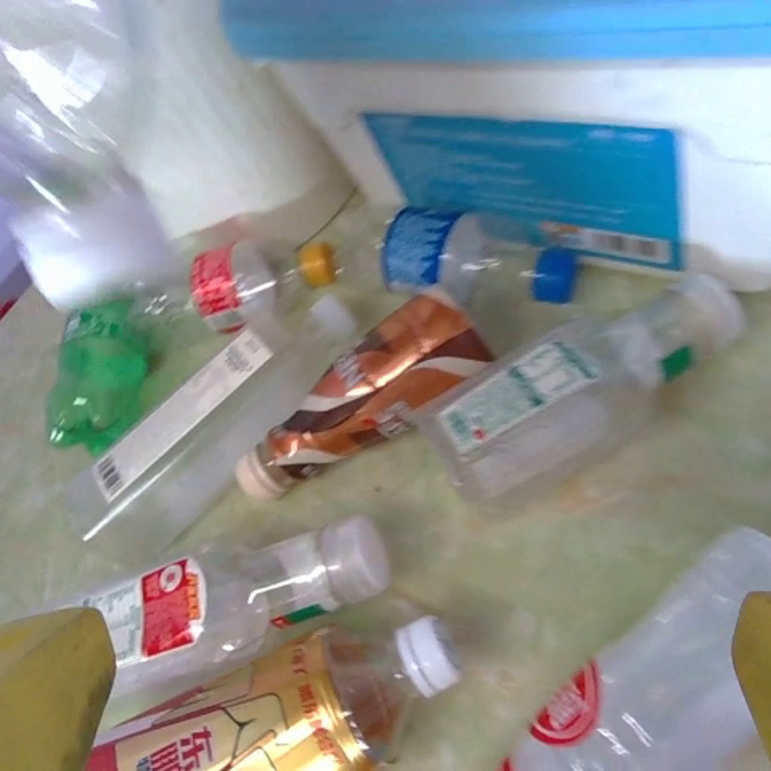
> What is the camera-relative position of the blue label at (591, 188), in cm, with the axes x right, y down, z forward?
(9.4, -10.2, 32.0)
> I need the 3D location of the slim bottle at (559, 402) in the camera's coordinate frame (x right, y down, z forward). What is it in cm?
(6.8, 0.7, 28.3)
